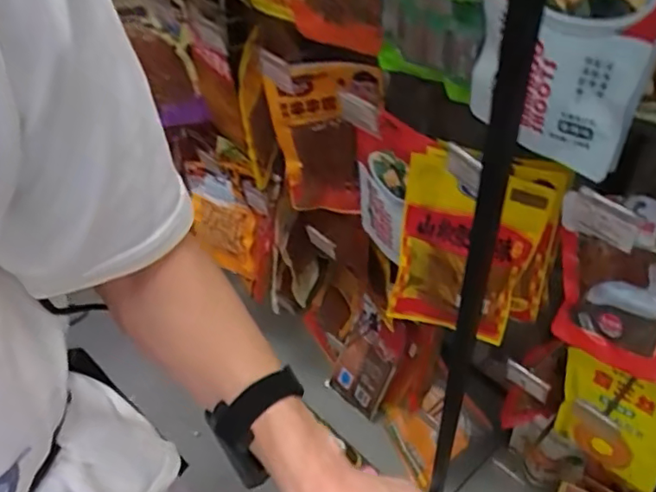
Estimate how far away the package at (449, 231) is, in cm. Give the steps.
Opposite edges: (521, 161), (490, 345)
True span: about 24.1 cm
Apparent span = sqrt((521 - 490)^2 + (345 - 161)^2) = 187 px
Focal length: about 570 px
Distance = focal length * true span / apparent span = 570 * 24.1 / 187 = 73.5 cm
